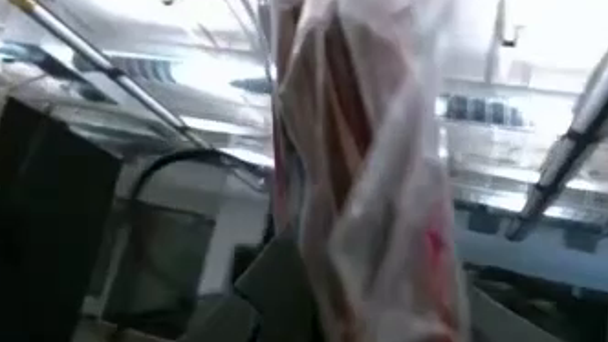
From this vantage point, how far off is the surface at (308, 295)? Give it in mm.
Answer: Approximately 74 mm.
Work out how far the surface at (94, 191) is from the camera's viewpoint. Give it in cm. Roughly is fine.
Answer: Approximately 302 cm.
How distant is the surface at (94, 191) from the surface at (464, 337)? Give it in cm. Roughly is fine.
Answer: Approximately 316 cm.
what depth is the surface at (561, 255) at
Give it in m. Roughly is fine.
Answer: Approximately 4.87 m.
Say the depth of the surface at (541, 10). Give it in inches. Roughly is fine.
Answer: Approximately 113 in.
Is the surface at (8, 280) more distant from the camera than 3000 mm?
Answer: No.
